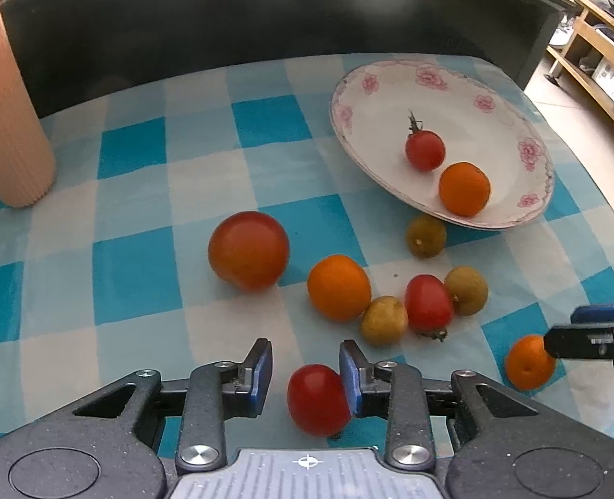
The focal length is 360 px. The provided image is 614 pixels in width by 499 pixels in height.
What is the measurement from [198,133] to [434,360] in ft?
0.767

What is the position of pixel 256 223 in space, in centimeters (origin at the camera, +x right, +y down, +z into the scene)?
(-2.6, -1.3, 18.3)

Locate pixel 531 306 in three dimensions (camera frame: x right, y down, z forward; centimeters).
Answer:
(15.7, 3.8, 21.2)

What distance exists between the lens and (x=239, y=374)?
0.109m

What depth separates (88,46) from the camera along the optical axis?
0.746 feet

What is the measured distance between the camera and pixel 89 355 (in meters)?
0.170

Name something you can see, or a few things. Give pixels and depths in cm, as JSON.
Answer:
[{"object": "checked cloth", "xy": [141, 249], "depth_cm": 20.8}, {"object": "big tomato", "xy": [249, 249], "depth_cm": 17.7}, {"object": "small red tomato", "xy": [318, 400], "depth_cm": 14.1}]

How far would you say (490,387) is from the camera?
8.4 cm

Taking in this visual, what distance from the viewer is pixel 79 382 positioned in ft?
0.526

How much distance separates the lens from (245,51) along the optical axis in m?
0.293

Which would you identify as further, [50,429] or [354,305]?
[354,305]

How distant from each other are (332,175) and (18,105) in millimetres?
228

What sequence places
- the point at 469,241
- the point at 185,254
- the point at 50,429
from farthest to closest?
the point at 469,241, the point at 185,254, the point at 50,429

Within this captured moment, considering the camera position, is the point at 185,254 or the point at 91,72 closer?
the point at 185,254

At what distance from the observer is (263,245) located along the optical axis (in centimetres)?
18.0

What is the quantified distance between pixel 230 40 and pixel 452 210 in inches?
9.34

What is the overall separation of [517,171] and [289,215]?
193mm

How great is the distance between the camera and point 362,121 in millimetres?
266
